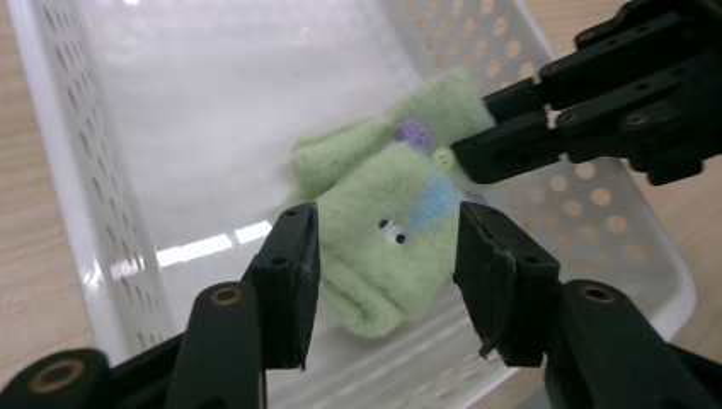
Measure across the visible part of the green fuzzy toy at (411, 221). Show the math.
Actual size ~ 8.3 cm
Edge pixels: (365, 120), (441, 285)
Size in the image = sqrt((441 - 365)**2 + (285 - 120)**2) = 182 px
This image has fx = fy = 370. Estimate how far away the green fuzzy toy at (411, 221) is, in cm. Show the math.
Distance = focal length * actual size / size in the image = 370 * 8.3 / 182 = 16.9 cm
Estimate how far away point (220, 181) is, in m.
0.19
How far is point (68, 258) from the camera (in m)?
0.15
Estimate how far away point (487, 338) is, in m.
0.08
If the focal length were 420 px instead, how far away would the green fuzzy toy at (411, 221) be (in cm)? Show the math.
Distance = focal length * actual size / size in the image = 420 * 8.3 / 182 = 19.2 cm
